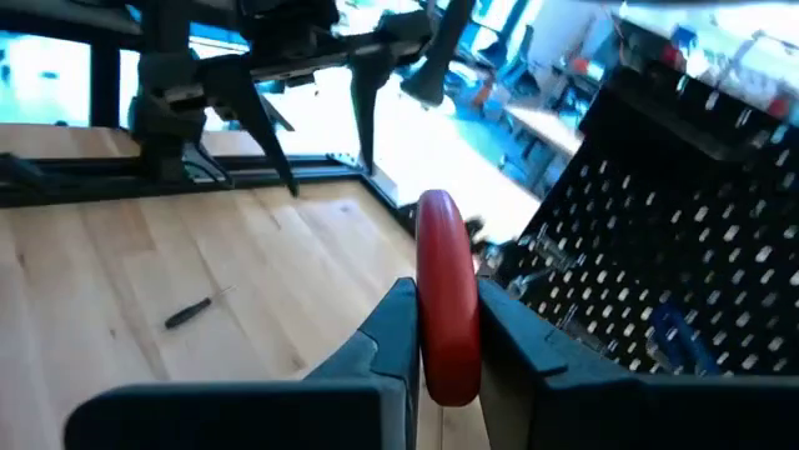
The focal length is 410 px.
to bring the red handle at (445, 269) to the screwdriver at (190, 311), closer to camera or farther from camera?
Farther
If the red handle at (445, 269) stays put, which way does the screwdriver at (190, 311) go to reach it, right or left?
Right
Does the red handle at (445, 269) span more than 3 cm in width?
No
